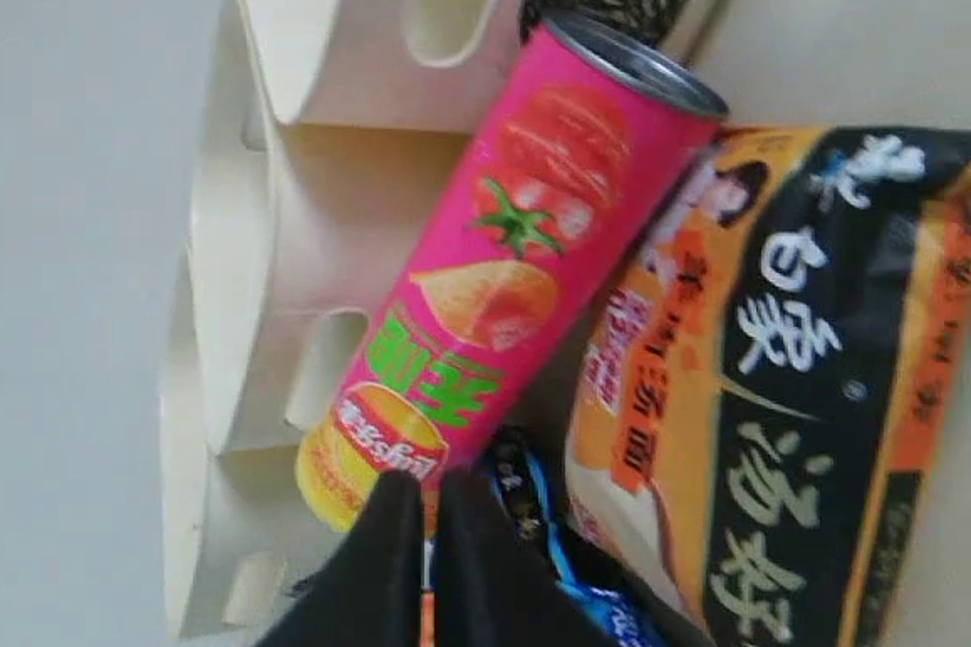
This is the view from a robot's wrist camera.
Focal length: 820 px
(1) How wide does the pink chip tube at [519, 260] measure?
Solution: My estimate is 6.2 cm.
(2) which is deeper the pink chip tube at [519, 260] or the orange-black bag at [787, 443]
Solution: I'd go with the pink chip tube.
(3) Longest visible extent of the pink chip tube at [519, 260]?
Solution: Roughly 21.7 cm at its longest.
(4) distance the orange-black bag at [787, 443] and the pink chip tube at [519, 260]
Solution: Looks like 10.2 cm.
